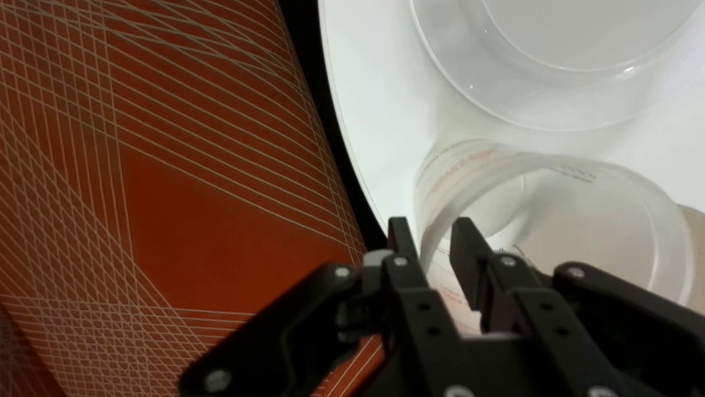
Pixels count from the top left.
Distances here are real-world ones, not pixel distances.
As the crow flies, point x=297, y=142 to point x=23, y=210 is 37.4cm.
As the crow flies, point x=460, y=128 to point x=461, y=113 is 0.8cm.
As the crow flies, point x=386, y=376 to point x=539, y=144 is 19.5cm.
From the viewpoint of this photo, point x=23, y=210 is 53.8cm away.
